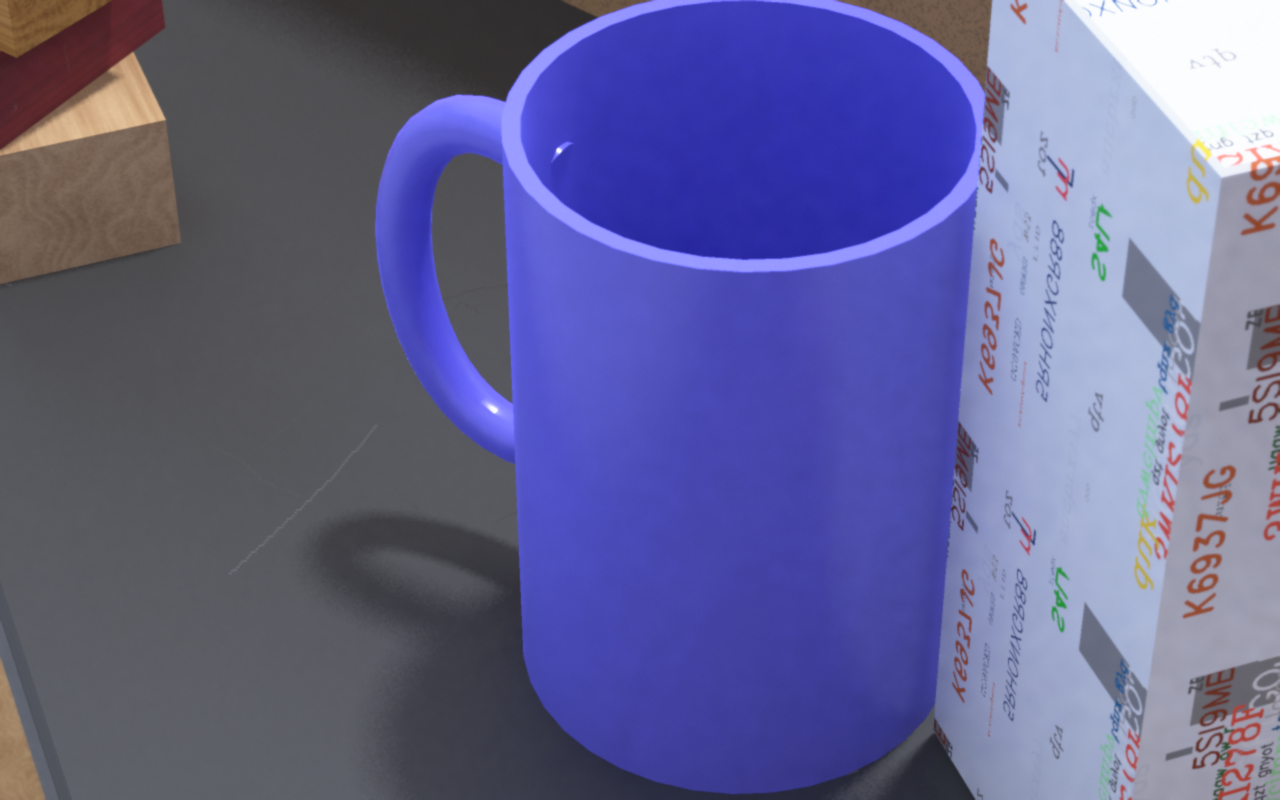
Range to point column 1092, row 521? Answer: ~44.2 centimetres.
Nearer to camera: point column 254, row 151, or point column 532, row 82? Answer: Point column 532, row 82.
Could you check which is nearer to the camera, point column 937, row 80 or point column 1190, row 430? Answer: Point column 1190, row 430.
What is the distance between the camera and point column 475, row 347? Answer: ~61.4 centimetres.
What's the length of the vector from point column 1092, row 521 to point column 532, row 82? Answer: ~11.7 centimetres.
Is it more than 30 centimetres from the camera to the mug at column 718, row 390? Yes or no? Answer: Yes.
Tell me the distance between the mug at column 718, row 390 and point column 254, row 151. Answer: ~23.5 centimetres.
